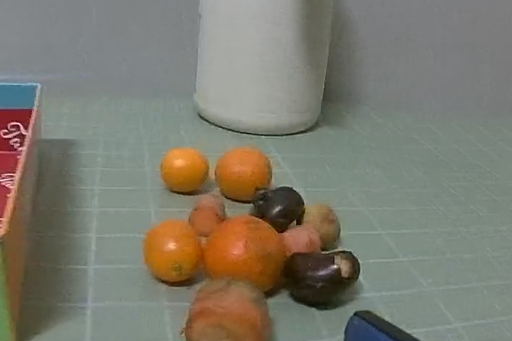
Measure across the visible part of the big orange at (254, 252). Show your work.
True size ≈ 4.0 cm
Endpoints: (207, 240), (285, 261)
Apparent size = √((285 - 207)² + (261 - 240)²) = 81 px
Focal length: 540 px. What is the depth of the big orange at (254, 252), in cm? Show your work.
Depth = focal length · true size / apparent size = 540 · 4.0 / 81 = 26.7 cm
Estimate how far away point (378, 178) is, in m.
0.427
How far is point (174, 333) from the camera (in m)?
0.243
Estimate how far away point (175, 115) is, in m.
0.545
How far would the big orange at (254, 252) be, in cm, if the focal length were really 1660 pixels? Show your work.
Depth = focal length · true size / apparent size = 1660 · 4.0 / 81 = 82.0 cm
